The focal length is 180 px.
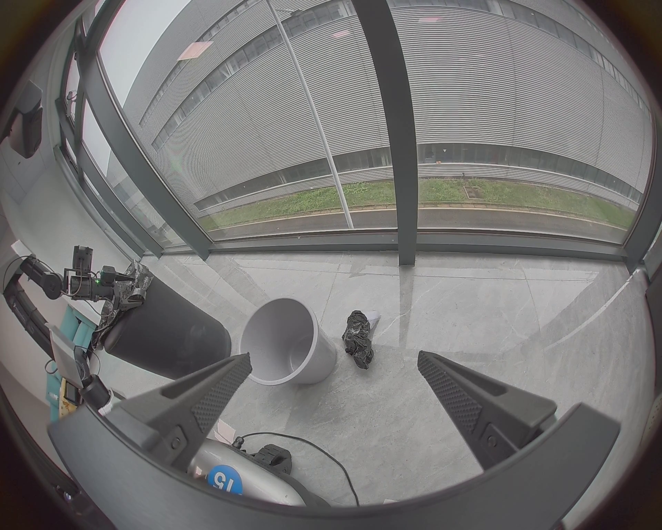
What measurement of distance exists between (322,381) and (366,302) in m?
0.316

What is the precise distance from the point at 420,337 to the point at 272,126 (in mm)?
911

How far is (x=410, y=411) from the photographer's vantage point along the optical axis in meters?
0.387

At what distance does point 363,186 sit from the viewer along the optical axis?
0.674 m

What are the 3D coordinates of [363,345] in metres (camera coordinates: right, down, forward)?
(0.094, 0.229, 0.488)

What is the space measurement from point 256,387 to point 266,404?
0.077 m

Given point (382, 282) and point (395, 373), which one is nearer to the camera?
point (395, 373)

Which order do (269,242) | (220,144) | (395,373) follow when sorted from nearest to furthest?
(395,373) → (220,144) → (269,242)

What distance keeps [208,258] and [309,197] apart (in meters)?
1.061

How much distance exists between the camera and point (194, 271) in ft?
4.015

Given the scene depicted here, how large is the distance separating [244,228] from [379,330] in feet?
3.252

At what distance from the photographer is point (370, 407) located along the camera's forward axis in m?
0.428

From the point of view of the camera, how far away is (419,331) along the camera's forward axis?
1.728ft

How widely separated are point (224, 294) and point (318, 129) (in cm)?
94.4

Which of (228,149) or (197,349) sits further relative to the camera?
(228,149)

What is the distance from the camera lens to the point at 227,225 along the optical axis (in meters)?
1.091

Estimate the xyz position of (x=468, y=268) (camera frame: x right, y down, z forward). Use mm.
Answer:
(533, 12, 592)

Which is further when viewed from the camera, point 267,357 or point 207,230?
point 207,230

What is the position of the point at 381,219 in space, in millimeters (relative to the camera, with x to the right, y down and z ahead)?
(223, -203, 766)

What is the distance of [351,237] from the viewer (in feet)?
2.727

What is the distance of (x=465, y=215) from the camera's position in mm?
619

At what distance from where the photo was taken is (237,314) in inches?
31.84

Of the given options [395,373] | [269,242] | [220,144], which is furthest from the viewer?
[269,242]
